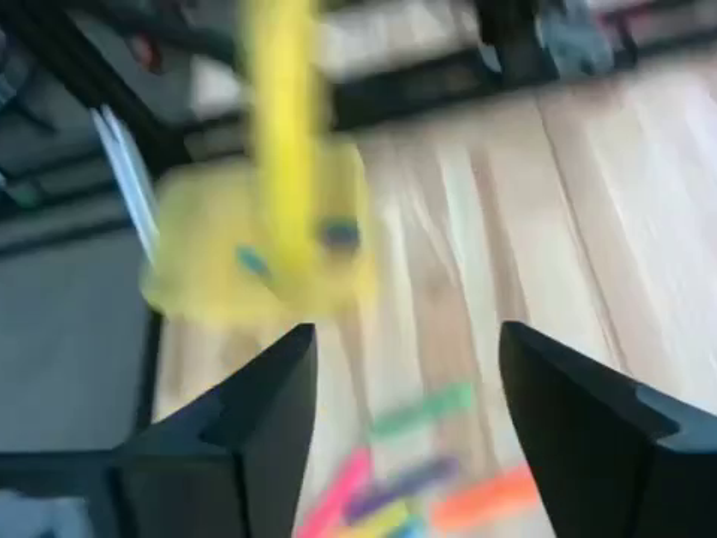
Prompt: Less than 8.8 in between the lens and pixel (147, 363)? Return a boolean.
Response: False

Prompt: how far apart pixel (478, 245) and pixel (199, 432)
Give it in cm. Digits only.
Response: 36.6

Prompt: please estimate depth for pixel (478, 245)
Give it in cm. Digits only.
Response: 40.5

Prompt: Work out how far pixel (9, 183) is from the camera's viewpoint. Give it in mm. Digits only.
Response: 584

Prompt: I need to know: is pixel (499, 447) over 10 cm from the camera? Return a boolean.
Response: True

